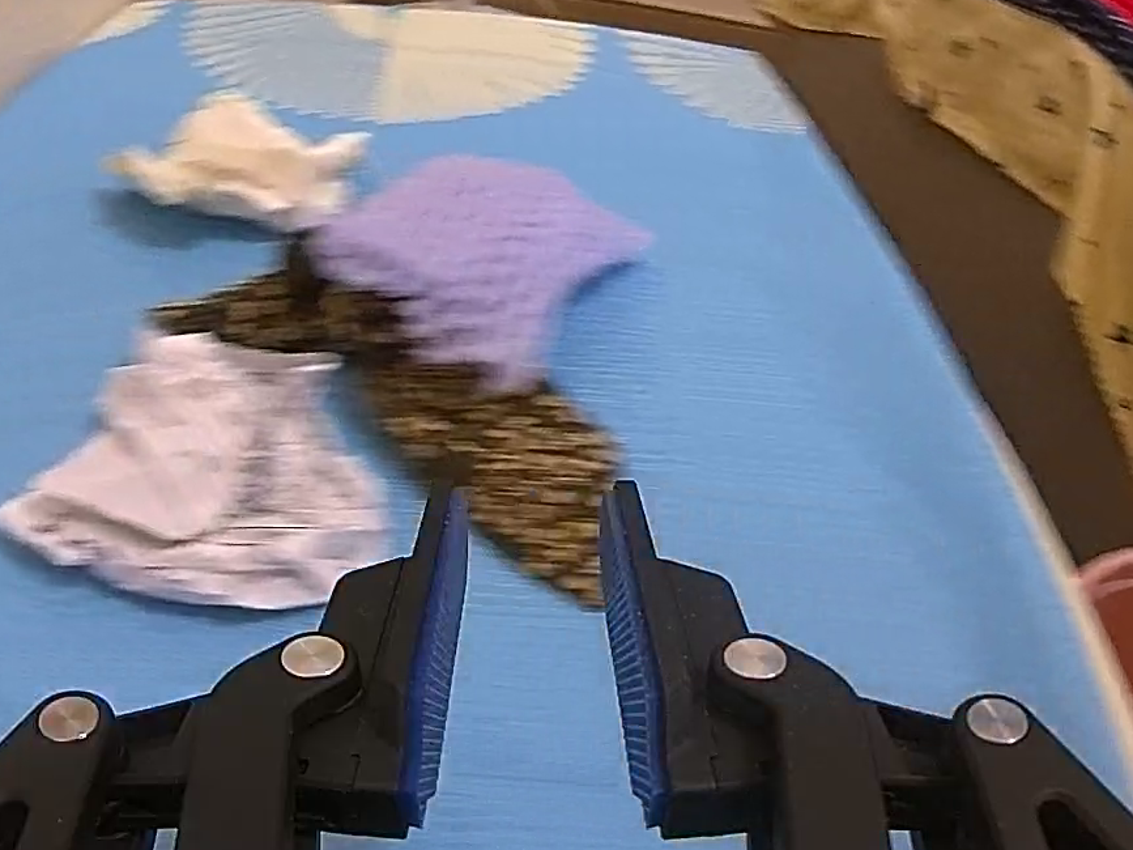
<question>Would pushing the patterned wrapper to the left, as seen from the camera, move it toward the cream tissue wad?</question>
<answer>yes</answer>
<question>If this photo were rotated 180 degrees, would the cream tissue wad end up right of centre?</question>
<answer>yes</answer>
